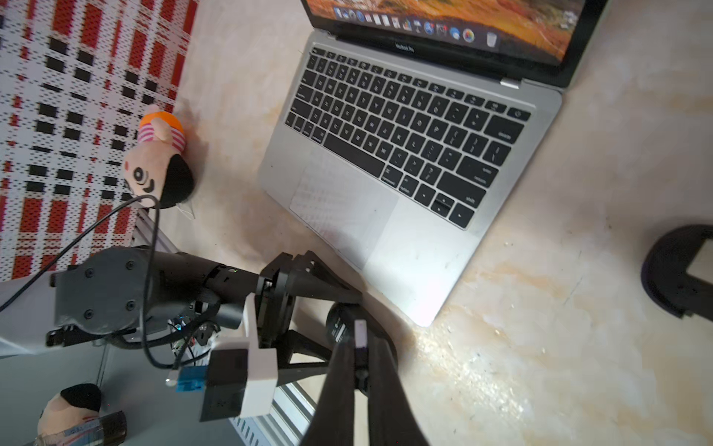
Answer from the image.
Question: From the camera, how far is the laptop at (424, 101) in centimetres?
Answer: around 24.8 cm

Question: Along whichever side is longest, how long is the plush doll at (157, 172) in centimetres?
Answer: around 14.6 cm

